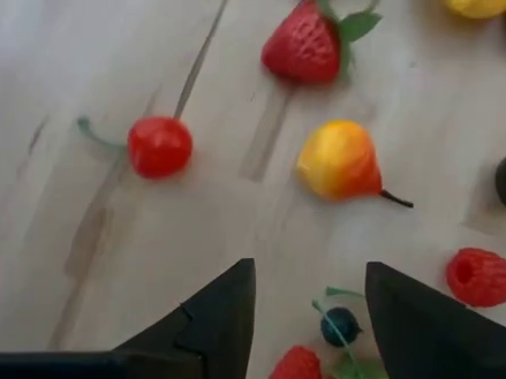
- Which direction would be a mistaken instruction for sliding from the cherry located at (160, 145) over to the strawberry located at (304, 48) in this image, left or right?
- left
- If I nudge the green stem located at (333, 325) closer to the cherry located at (160, 145), which way does it travel in the photo, right or left?
- left
- Hit the green stem located at (333, 325) from its right side, as seen in the image: would it move toward the picture's middle?
- yes
- Working up from the photo's lower edge, would the cherry located at (160, 145) be met later than the strawberry located at (304, 48)?
- no
